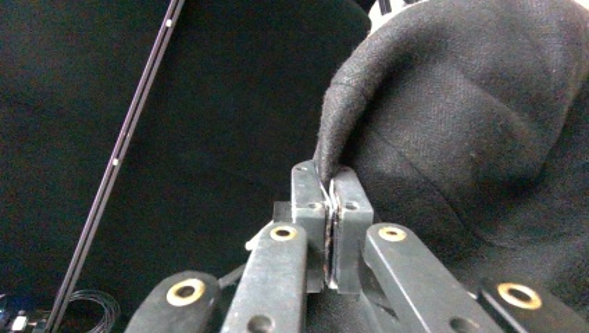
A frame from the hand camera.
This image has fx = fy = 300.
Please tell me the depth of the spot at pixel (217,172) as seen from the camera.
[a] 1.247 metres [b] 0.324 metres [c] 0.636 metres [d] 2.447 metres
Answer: a
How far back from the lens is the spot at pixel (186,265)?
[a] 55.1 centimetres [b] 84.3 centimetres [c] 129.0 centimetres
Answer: c
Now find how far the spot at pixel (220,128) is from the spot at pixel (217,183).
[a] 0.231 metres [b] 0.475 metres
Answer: a
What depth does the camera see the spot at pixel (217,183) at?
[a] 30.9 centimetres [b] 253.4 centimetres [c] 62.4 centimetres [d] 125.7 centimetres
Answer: d
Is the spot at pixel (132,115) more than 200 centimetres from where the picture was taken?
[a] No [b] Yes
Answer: a
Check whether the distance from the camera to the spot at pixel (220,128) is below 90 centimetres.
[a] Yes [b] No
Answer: b
